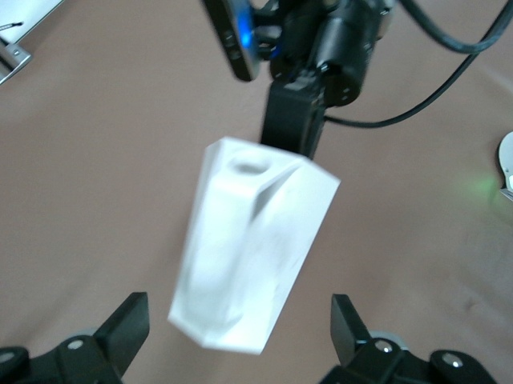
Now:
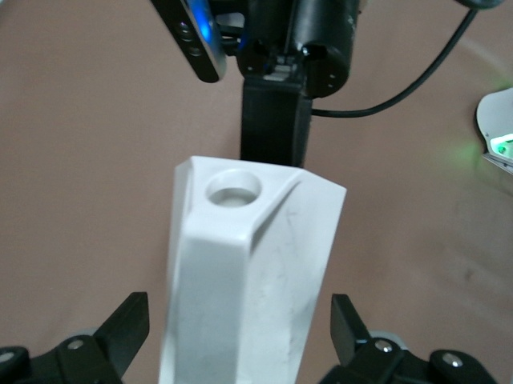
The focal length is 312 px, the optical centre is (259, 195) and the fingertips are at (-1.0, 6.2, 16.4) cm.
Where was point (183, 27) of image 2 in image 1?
[226, 35]
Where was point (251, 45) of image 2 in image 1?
[281, 56]
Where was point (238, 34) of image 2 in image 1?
[274, 43]
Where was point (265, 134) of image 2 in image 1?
[281, 130]
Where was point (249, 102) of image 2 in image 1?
[272, 103]
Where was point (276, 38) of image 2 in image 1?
[302, 54]
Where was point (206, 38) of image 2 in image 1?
[245, 45]
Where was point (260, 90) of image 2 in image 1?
[282, 95]
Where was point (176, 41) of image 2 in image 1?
[219, 44]
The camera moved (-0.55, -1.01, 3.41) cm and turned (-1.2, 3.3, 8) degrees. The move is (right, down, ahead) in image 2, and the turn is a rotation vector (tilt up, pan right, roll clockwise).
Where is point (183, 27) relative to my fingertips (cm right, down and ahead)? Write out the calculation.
Match in image 1: (226, 35)
Lens distortion: small
Corrected for the turn = (226, 35) rotated by (1.2, -3.3, -8) degrees = (184, 33)
Shift in y = 33 − 27 = 6 px, too small to triangulate
Estimated depth ≈ 18.2 cm
Right of the camera = (x − centre x) × depth ÷ focal length = (183 − 259) × 18.2 ÷ 312 = -4.4 cm
Down from the camera = (y − centre y) × depth ÷ focal length = (27 − 195) × 18.2 ÷ 312 = -9.8 cm
Offset = (right, down, depth) − fingertips = (-4.4, -9.8, 18.2) − (-1.0, 6.2, 16.4) = (-3.4, -16.0, 1.8) cm
Would closing now pinch that exact spot? no
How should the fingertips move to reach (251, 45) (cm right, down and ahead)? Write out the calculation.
Match in image 1: (281, 56)
Lens distortion: small
Corrected for the turn = (281, 56) rotated by (1.2, -3.3, -8) degrees = (243, 48)
Shift in x = 243 − 251 = -8 px, too small to triangulate
Estimated depth ≈ 18.8 cm
Right of the camera ≈ -0.5 cm
Down from the camera ≈ -9.2 cm
Offset = (right, down, depth) − fingertips = (-0.5, -9.2, 18.8) − (-1.0, 6.2, 16.4) = (0.5, -15.4, 2.4) cm
Would closing now pinch that exact spot? no
